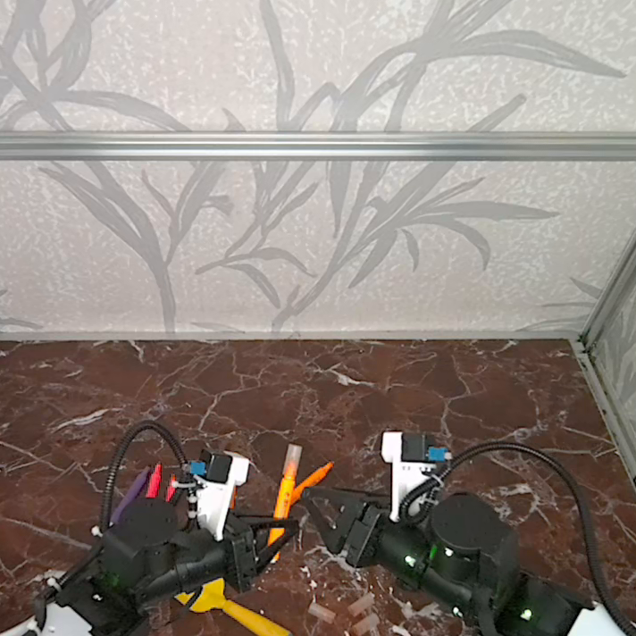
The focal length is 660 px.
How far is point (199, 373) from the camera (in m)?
1.185
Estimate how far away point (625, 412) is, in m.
1.185
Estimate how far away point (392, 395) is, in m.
1.159
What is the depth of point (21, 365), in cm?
120.0
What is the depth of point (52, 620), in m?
0.583
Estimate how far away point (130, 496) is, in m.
1.011
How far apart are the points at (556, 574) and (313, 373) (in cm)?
50.1
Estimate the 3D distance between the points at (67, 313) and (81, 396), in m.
0.182
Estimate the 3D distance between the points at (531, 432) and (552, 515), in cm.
15.9
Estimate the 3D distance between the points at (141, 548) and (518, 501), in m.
0.662
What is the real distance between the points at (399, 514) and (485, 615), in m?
0.122
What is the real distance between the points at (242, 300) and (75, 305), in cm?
31.1
